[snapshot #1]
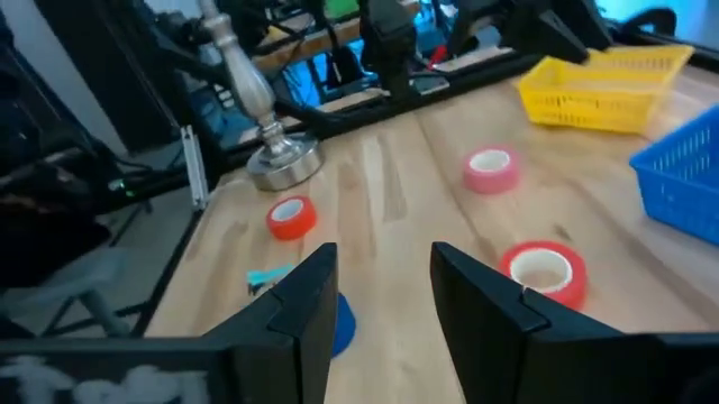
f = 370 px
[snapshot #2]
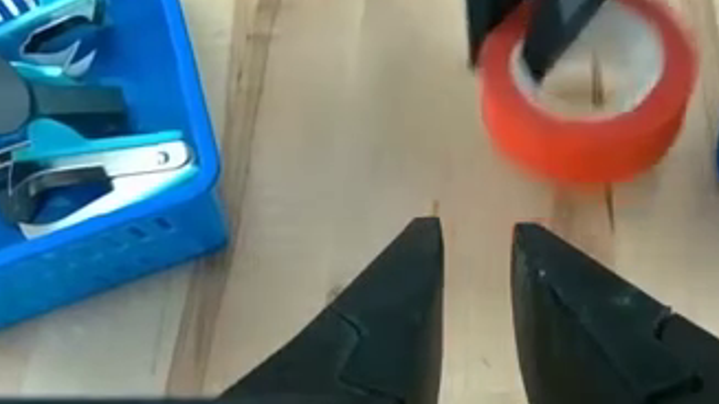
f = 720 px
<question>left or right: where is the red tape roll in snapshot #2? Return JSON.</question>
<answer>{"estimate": "right"}</answer>
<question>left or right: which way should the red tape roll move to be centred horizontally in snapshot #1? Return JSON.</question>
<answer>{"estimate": "left"}</answer>
